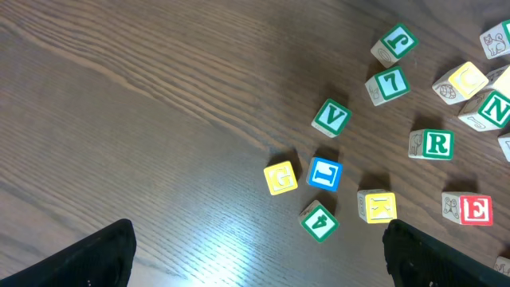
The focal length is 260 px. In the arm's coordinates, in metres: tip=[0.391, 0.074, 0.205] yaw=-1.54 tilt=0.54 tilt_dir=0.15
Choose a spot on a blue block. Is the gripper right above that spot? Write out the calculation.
Blue block: pixel (324, 172)
Where the gripper would land: (267, 188)
Error right in the picture: about 0.061 m
Error up in the picture: about 0.018 m
Picture right, in the arm's axes = (cos(yaw), sin(yaw)) = (cos(-1.54), sin(-1.54)) = (0.031, -1.000)
Picture up, in the arm's axes = (-sin(yaw), cos(yaw)) = (1.000, 0.031)
Move = error right * picture right + error up * picture up = 0.061 * (0.031, -1.000) + 0.018 * (1.000, 0.031) = (0.020, -0.060) m
Target = tip + move = (0.391, 0.074) + (0.020, -0.060) = (0.411, 0.014) m
Distance to move = sqrt(0.020^2 + (-0.060)^2) = 0.063 m
Lined up (within 0.02 m)? 0.063 >= 0.02, so no
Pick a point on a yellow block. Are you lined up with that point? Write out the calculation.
Yellow block: pixel (279, 172)
Where the gripper would land: (267, 188)
Error right in the picture: about 0.013 m
Error up in the picture: about 0.018 m
Picture right, in the arm's axes = (cos(yaw), sin(yaw)) = (cos(-1.54), sin(-1.54)) = (0.031, -1.000)
Picture up, in the arm's axes = (-sin(yaw), cos(yaw)) = (1.000, 0.031)
Move = error right * picture right + error up * picture up = 0.013 * (0.031, -1.000) + 0.018 * (1.000, 0.031) = (0.018, -0.012) m
Target = tip + move = (0.391, 0.074) + (0.018, -0.012) = (0.409, 0.062) m
Distance to move = sqrt(0.018^2 + (-0.012)^2) = 0.022 m
Lined up (within 0.02 m)? 0.022 >= 0.02, so no
